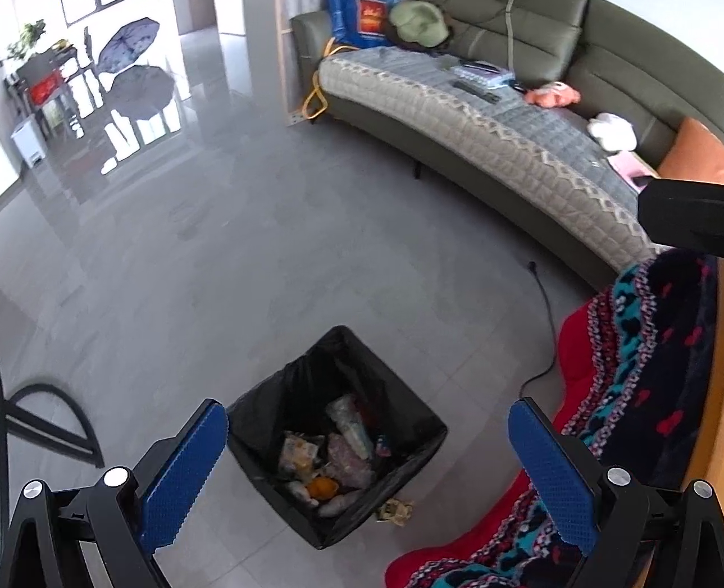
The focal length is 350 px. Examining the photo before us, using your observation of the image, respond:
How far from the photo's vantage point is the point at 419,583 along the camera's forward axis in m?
0.40

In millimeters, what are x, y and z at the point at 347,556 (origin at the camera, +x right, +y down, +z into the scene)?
(-37, 598, 628)

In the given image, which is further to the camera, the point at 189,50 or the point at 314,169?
the point at 189,50

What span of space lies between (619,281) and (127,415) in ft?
4.34

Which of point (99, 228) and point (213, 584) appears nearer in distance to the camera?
point (213, 584)

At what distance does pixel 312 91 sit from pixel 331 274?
91.5 centimetres

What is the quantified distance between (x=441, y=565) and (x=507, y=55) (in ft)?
5.53

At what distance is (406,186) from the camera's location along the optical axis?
133.0cm

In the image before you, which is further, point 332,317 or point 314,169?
point 314,169

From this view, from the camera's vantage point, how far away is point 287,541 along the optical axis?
0.64 metres

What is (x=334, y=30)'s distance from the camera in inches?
46.32

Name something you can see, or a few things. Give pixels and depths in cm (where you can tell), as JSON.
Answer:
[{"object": "crumpled wrapper", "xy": [395, 513], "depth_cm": 67.9}, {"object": "umbrellas", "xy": [141, 92], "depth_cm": 221.6}, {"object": "sofa", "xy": [537, 41], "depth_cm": 102.7}, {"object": "black cable", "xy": [550, 316]}, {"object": "grey tiled floor", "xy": [200, 238], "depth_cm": 117.4}, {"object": "trash bin", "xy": [413, 463], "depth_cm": 57.2}]

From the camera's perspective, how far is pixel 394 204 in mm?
1273

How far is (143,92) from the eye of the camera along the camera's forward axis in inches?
87.30

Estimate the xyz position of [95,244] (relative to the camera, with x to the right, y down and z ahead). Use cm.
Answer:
(-115.9, -23.8, 117.7)

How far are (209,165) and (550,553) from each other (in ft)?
5.78

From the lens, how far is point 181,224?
122.2 centimetres

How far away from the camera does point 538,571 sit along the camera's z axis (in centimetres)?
28.3
